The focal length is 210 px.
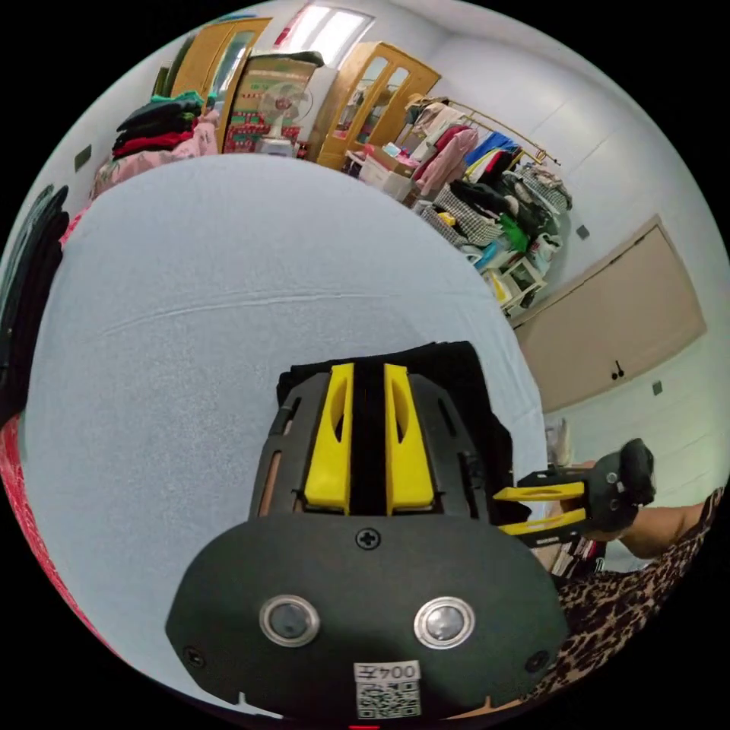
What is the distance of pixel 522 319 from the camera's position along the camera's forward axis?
7.107 feet

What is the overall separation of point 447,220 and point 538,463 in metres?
1.75

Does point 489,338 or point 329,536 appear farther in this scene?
point 489,338

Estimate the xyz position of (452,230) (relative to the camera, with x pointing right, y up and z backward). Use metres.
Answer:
(0.655, 1.121, -1.380)

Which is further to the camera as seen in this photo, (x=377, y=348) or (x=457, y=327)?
(x=457, y=327)

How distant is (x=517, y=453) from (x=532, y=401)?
22.4cm

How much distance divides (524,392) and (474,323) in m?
0.26

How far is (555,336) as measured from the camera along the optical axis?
1.86m

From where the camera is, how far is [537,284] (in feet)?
5.34

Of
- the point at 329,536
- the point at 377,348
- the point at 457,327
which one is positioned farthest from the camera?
the point at 457,327

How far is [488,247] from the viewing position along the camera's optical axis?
1.56 meters

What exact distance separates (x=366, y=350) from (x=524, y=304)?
239.1 cm

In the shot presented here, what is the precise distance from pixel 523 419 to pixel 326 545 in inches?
24.67

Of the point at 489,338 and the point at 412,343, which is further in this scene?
the point at 489,338

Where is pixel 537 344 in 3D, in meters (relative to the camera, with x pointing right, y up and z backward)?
(2.002, 0.348, -2.054)

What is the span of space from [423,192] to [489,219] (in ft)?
4.00

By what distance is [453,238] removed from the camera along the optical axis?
1404 millimetres

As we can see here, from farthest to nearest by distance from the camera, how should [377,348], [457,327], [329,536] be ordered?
[457,327] > [377,348] > [329,536]

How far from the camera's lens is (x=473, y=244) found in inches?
58.68

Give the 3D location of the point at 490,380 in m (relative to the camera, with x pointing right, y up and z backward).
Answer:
(0.291, -0.017, -0.467)

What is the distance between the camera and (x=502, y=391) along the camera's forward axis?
0.48 metres

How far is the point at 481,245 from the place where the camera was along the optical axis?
152.1 cm

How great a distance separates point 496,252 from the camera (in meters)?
1.57
